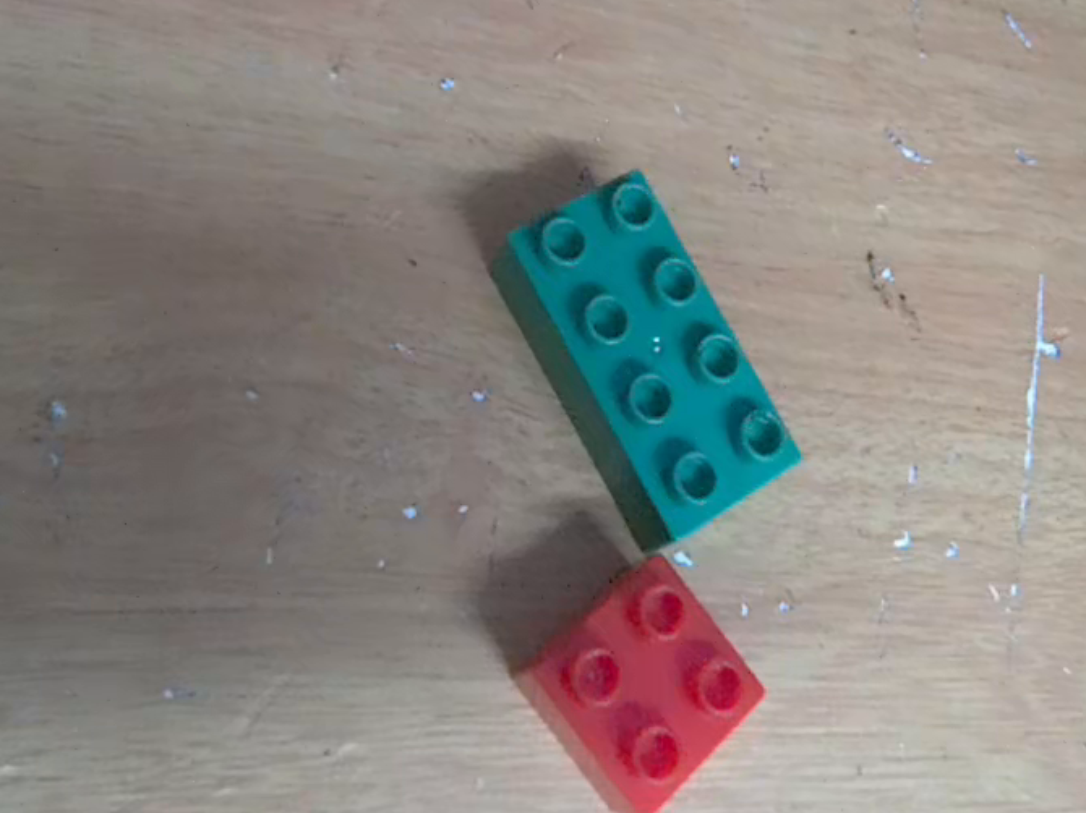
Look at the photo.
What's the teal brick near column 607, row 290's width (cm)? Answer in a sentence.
The estimated width of the teal brick near column 607, row 290 is 3.6 centimeters.

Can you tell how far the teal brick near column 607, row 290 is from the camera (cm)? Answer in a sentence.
Relative to the camera, the teal brick near column 607, row 290 sits at a depth of 21.4 centimeters.

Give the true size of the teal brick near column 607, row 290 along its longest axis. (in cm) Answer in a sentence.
Measured end to end, the teal brick near column 607, row 290 is approximately 6.3 centimeters.

